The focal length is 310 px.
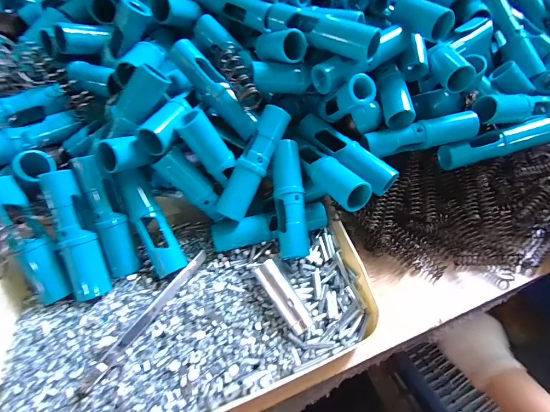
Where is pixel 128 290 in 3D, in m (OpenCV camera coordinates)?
(-0.144, 0.083, 0.304)

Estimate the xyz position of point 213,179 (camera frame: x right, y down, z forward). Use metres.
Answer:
(-0.065, -0.028, 0.326)

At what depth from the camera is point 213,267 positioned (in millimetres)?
320

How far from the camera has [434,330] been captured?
0.313 metres

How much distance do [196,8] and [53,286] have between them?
0.336m

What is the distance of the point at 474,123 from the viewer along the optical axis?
1.080ft

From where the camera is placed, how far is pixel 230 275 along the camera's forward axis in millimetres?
316

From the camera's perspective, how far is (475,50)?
388mm

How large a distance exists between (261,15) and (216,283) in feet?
0.936

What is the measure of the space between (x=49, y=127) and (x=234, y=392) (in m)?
0.313

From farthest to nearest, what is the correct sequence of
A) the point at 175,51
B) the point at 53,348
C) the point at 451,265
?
the point at 451,265 > the point at 175,51 > the point at 53,348

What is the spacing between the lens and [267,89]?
32.2cm

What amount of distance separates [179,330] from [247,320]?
0.198ft

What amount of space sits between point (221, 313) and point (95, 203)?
157 millimetres

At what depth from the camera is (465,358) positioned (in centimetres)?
41.9

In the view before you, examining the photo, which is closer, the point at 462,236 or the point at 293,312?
the point at 293,312

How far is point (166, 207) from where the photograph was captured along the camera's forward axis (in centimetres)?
37.8

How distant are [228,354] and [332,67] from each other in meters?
0.286

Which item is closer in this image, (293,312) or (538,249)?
(293,312)

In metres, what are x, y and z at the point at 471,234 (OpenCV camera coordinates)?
(0.219, 0.031, 0.344)

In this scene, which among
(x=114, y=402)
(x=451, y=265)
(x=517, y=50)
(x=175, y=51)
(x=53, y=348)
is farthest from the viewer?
(x=517, y=50)

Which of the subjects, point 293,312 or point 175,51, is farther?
point 175,51

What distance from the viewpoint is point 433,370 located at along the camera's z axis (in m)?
0.538
